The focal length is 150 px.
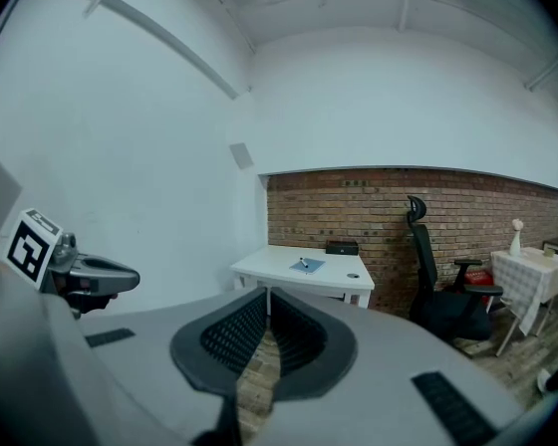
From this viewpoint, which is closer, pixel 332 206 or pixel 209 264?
pixel 209 264

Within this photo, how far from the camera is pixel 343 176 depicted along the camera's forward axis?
46.68 inches

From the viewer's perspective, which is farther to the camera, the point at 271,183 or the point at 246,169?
the point at 271,183

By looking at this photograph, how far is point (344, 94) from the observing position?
956 mm

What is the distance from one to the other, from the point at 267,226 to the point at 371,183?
3.266 ft

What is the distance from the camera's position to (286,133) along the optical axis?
114.9 cm

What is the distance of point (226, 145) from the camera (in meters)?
1.089

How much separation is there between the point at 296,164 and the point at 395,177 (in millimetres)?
830

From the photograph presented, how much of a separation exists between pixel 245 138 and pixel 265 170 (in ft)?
1.060

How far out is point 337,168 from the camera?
1.111m

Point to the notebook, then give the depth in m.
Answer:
(305,265), 0.890 m

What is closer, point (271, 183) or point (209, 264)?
point (209, 264)

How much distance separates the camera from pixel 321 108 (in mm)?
1032

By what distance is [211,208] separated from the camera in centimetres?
98.6

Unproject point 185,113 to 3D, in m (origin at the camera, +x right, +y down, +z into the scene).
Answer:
(-0.571, -0.670, 0.703)

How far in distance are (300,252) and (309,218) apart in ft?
1.022

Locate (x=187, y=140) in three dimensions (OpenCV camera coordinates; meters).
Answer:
(-0.553, -0.498, 0.755)

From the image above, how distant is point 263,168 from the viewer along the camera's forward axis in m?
1.250
